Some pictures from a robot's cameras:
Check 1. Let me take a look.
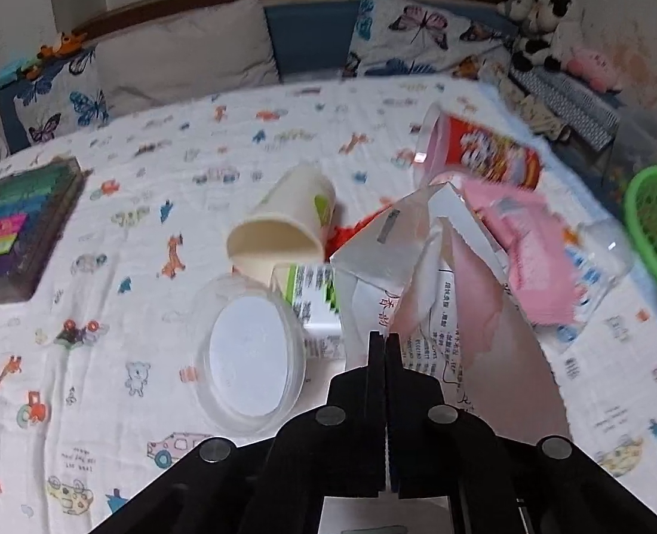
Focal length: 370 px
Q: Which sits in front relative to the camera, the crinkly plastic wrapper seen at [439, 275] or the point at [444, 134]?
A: The crinkly plastic wrapper seen at [439, 275].
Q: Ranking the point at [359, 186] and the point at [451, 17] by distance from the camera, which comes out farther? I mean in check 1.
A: The point at [451, 17].
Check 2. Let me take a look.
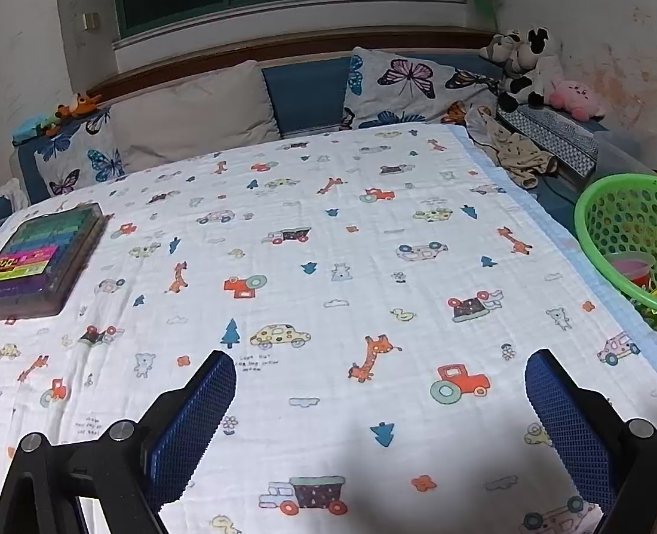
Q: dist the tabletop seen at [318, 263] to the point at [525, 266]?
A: 213 mm.
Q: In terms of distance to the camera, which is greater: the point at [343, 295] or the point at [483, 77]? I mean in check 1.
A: The point at [483, 77].
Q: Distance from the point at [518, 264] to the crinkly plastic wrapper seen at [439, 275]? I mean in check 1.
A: 86 mm.
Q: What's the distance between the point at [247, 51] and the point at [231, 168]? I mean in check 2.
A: 1126 mm.
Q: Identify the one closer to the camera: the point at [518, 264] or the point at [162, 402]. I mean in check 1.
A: The point at [518, 264].
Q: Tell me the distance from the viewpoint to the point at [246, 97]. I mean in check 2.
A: 1158 mm.
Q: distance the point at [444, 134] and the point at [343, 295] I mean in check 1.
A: 210 mm.
